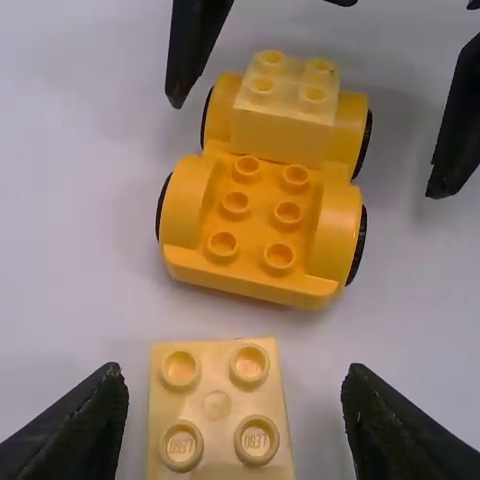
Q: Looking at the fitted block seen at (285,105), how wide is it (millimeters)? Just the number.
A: 32
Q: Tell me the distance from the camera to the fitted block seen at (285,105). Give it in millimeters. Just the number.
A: 124
